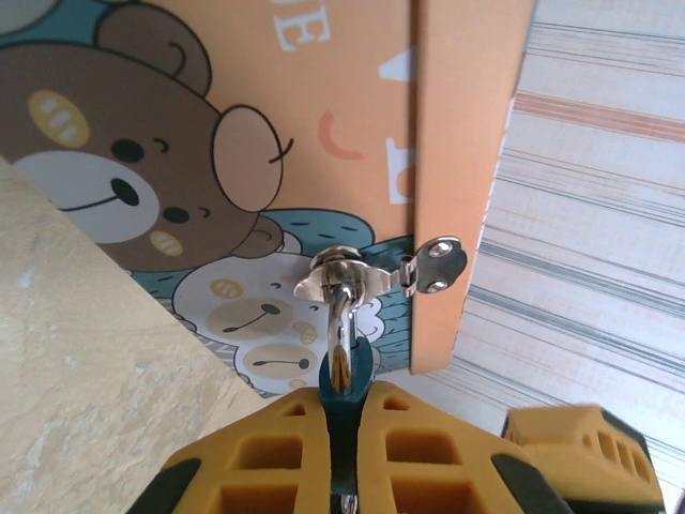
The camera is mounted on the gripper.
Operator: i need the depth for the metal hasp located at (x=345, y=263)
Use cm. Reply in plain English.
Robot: The range from the camera to the metal hasp located at (x=345, y=263) is 8.3 centimeters.
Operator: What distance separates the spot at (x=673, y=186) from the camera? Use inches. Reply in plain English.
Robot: The z-distance from the camera to the spot at (x=673, y=186) is 22.5 inches.
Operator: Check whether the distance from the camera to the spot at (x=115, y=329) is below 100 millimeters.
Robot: Nope.
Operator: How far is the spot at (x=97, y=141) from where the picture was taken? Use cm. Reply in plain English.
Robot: The spot at (x=97, y=141) appears at a camera distance of 6.1 centimeters.
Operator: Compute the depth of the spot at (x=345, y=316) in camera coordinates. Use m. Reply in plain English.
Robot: The distance from the camera to the spot at (x=345, y=316) is 0.082 meters.
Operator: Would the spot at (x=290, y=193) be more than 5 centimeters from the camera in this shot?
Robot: Yep.
